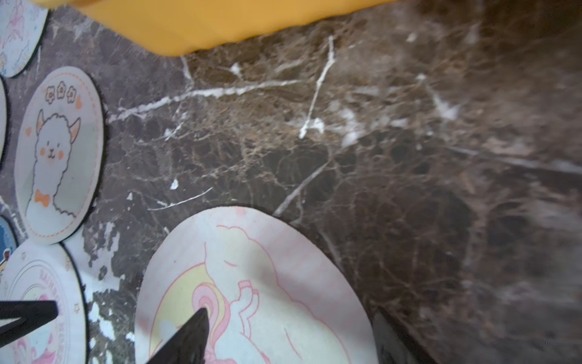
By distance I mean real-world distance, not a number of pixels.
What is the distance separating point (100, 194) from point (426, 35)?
26.7 cm

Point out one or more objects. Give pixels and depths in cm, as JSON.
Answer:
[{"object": "alpaca coaster", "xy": [60, 154], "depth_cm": 21.5}]

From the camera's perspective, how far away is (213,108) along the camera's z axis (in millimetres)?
144

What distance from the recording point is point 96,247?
0.609 feet

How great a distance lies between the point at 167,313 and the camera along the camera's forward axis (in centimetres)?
14.9

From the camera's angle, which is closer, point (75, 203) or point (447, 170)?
point (447, 170)

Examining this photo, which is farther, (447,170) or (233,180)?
(233,180)

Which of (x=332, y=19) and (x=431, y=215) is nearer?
(x=431, y=215)

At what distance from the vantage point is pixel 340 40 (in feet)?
0.369

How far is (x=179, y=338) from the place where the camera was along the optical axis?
0.233ft

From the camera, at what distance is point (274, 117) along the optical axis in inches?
4.93

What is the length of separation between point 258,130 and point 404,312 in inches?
4.64

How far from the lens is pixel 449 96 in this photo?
0.093 m

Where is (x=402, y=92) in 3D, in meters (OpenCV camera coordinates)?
(0.056, -0.041, 0.100)

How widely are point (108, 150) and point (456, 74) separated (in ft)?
0.850

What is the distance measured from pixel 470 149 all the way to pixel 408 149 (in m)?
0.024

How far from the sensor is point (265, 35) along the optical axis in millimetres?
131

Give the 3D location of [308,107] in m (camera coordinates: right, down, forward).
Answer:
(0.012, -0.040, 0.117)
